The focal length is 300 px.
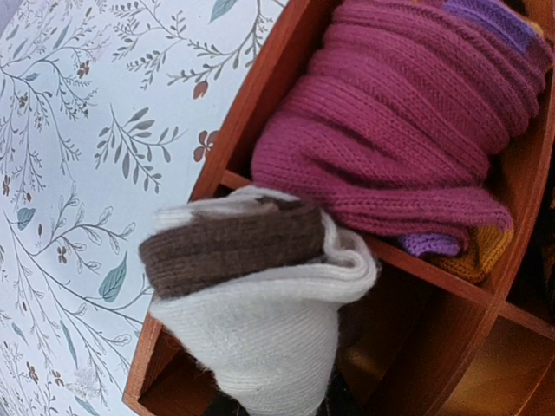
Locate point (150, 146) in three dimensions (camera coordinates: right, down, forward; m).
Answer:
(-0.066, -0.031, 0.141)

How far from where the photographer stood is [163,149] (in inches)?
5.46

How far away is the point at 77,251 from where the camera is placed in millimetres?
150

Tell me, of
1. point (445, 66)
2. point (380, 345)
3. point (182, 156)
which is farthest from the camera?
point (182, 156)

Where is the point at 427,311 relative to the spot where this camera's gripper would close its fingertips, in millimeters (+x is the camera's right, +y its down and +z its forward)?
(57, -11, 8)

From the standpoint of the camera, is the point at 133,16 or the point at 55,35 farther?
the point at 55,35

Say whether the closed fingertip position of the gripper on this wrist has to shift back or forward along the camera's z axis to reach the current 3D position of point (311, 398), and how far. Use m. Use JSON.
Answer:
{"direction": "back", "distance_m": 0.037}

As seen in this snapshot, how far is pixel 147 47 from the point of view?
14.7 centimetres

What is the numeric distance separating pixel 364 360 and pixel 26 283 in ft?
0.78

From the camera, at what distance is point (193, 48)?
139 millimetres

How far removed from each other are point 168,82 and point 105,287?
11.9 centimetres

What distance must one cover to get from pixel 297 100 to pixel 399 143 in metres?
0.03

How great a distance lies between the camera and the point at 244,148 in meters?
0.08

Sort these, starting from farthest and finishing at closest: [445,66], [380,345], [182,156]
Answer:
[182,156] → [380,345] → [445,66]

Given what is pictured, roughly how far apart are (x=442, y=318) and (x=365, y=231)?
5.1cm

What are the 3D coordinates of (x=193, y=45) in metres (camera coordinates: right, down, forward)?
(-0.046, -0.087, 0.140)

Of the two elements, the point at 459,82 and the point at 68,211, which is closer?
the point at 459,82

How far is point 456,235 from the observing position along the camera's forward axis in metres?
0.06

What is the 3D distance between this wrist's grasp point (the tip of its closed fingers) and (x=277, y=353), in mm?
47

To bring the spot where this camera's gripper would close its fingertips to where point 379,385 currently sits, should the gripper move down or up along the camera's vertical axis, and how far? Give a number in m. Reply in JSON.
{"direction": "down", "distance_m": 0.024}

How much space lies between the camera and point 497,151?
0.214 feet

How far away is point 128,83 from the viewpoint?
0.487ft

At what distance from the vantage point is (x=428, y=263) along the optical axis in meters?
0.06

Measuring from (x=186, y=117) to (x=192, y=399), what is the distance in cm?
12.6

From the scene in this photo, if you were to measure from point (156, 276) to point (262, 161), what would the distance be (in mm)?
34

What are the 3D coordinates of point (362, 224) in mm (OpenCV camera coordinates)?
(18, 4, 62)

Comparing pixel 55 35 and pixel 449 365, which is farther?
pixel 55 35
